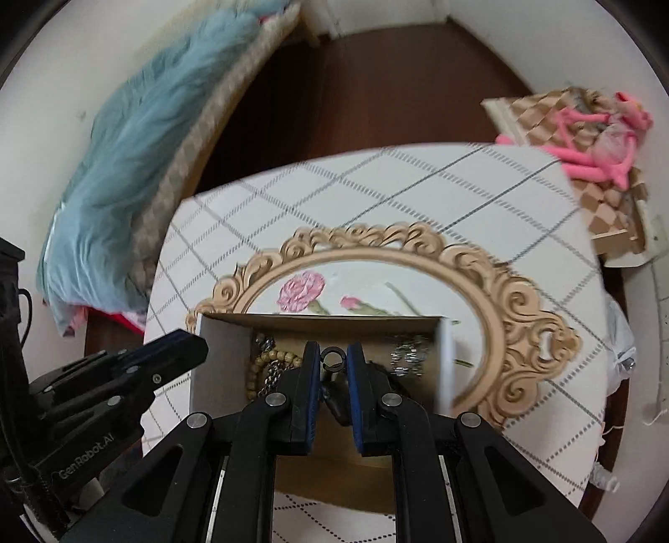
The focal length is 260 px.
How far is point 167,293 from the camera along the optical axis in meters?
0.32

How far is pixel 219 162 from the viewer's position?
45.30 inches

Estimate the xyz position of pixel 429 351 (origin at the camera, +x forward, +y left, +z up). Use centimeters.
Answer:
(18.2, -7.3, -5.1)

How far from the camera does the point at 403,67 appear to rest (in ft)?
3.12

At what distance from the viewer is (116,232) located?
339 mm

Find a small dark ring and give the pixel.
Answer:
[333, 360]

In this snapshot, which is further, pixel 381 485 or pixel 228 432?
pixel 381 485

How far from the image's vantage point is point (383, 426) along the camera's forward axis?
7.2cm

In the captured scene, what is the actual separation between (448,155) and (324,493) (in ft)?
1.03

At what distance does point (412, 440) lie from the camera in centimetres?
6.0

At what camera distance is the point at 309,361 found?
0.339 ft

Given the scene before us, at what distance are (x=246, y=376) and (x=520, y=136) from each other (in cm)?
70.7

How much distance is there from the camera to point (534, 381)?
0.476 feet

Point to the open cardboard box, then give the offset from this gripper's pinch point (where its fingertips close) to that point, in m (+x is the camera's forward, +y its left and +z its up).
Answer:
(218, 355), offset (0.065, 0.097, -0.023)

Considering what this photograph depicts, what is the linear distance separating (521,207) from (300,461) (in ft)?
0.97

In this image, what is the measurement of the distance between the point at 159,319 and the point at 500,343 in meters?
0.41

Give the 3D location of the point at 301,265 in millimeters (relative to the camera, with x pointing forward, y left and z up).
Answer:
(248, 30, 18)

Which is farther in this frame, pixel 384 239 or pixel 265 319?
pixel 384 239

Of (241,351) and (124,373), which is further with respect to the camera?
(241,351)
